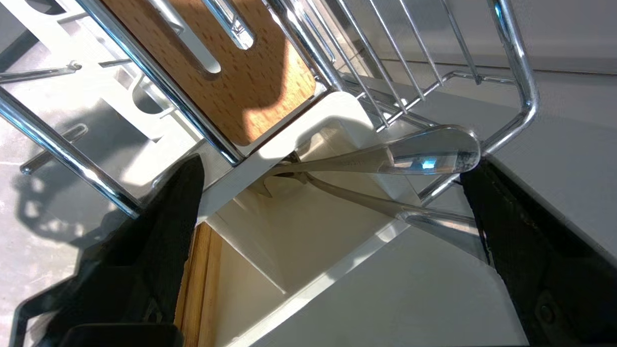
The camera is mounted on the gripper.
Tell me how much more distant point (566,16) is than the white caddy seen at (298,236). 0.05 meters.
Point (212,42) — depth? 0.12 meters.
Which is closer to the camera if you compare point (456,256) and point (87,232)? Point (456,256).
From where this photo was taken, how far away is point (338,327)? 0.20 meters.
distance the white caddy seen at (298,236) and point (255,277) 0.03 meters.
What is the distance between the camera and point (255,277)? 0.18 meters.
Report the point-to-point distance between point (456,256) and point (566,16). 0.20 meters.
